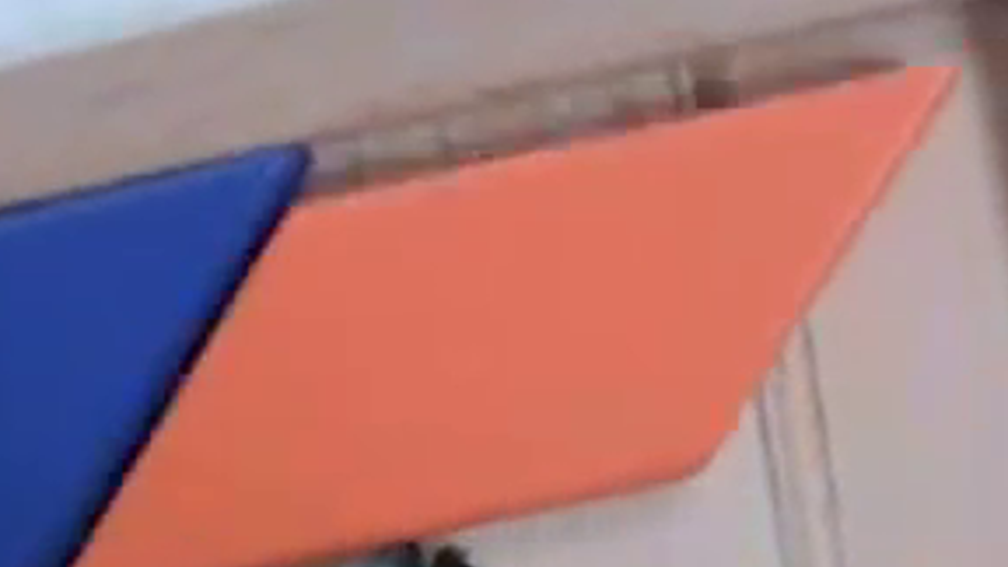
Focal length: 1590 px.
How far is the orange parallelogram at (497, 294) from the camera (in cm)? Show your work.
True size ≈ 2.7 cm
Endpoints: (466, 164), (549, 504)
Size in pixels = sqrt((549 - 466)^2 + (504 - 164)^2) = 350 px
Distance from the camera = focal length * true size / size in pixels = 1590 * 2.7 / 350 = 12.3 cm
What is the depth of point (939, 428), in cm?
12.3
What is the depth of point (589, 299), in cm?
11.9
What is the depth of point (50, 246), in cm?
12.0
